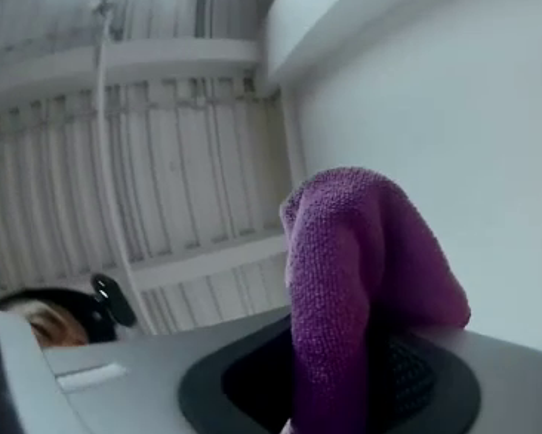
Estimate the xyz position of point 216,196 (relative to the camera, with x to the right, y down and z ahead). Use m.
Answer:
(-0.436, -0.162, 1.849)

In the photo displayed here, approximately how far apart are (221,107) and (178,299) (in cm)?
159.4

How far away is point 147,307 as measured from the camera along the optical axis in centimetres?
177.3

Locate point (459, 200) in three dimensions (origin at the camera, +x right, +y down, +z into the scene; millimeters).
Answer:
(668, -47, 618)

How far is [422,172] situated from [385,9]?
753mm

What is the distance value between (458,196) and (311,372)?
0.860 m

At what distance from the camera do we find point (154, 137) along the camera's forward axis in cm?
165.0

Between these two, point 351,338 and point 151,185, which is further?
point 151,185

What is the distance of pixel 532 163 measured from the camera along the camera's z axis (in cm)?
35.3

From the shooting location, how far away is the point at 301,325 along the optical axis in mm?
74

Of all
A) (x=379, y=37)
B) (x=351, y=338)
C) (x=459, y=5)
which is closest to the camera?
(x=351, y=338)

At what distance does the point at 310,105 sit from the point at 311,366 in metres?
1.569

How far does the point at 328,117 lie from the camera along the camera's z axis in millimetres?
1245

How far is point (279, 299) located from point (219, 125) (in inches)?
64.11

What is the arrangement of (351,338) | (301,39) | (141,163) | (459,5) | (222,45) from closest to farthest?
(351,338) < (459,5) < (301,39) < (222,45) < (141,163)

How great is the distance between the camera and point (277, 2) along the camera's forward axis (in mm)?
1085

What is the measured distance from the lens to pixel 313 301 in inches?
2.86

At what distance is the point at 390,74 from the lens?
75.5cm

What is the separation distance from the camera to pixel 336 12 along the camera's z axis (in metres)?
0.713

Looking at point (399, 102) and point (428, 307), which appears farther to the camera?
point (399, 102)

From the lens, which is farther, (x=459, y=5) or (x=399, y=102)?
(x=399, y=102)

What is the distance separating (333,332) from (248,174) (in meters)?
1.885

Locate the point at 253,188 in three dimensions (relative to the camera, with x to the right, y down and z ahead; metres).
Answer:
(-0.147, -0.236, 1.929)
